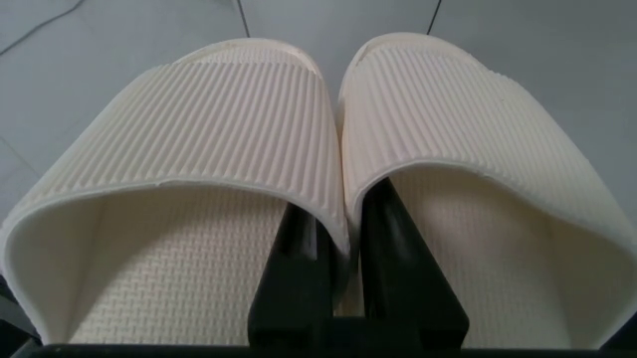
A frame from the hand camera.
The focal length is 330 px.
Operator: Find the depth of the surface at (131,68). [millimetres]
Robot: Approx. 772 mm
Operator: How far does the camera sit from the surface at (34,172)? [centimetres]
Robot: Approx. 69.3 cm
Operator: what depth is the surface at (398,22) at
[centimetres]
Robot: Approx. 38.2 cm
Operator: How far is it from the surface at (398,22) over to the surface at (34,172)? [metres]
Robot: Approx. 0.790 m
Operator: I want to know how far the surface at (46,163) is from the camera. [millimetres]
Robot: Approx. 693 mm
